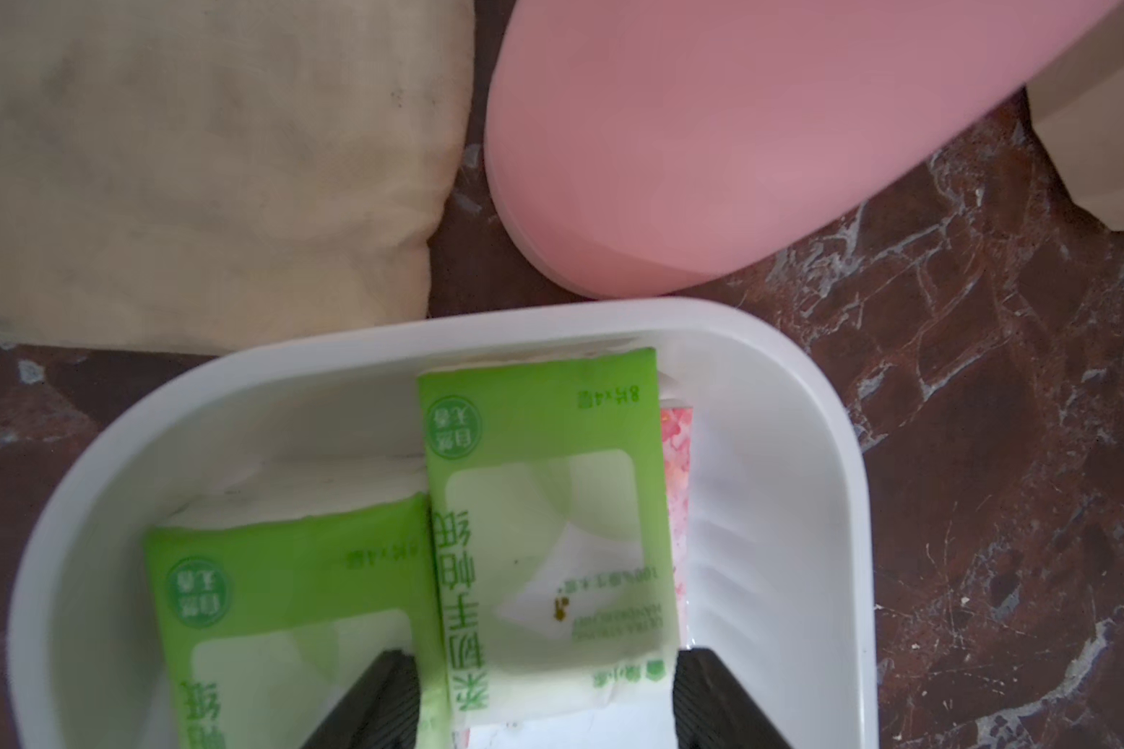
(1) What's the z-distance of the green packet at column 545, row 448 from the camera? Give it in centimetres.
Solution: 10.0
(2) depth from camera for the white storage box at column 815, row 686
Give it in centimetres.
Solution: 12.3
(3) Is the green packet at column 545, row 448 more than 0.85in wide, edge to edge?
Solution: yes
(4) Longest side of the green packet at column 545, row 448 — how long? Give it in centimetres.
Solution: 7.0
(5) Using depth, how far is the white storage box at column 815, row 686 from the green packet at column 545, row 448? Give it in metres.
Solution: 0.093
